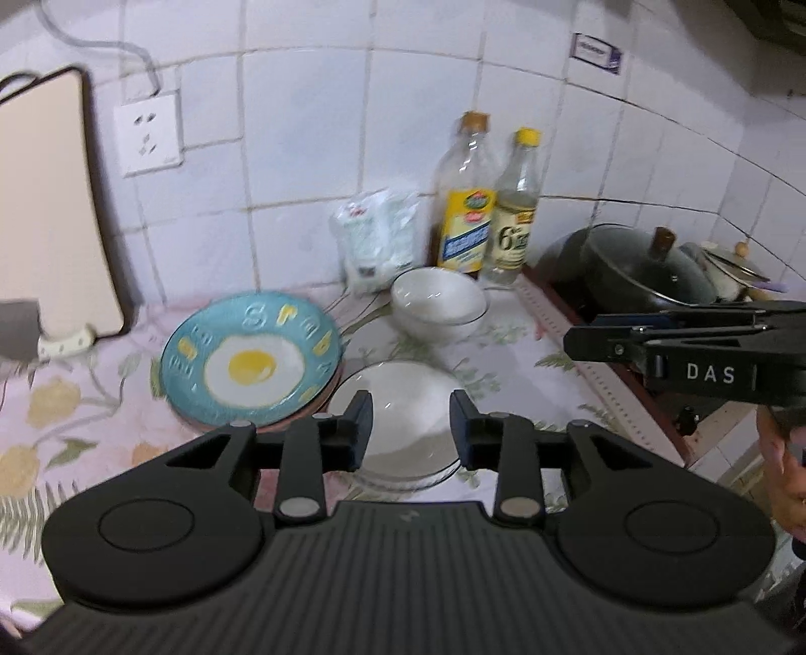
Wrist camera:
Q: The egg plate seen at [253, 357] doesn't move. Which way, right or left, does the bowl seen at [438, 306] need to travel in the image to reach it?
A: left
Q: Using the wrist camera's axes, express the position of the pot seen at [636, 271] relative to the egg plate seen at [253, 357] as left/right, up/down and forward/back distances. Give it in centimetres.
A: right: 50.1, then up: 11.0, then forward: 8.0
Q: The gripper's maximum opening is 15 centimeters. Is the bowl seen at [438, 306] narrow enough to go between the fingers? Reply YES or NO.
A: YES
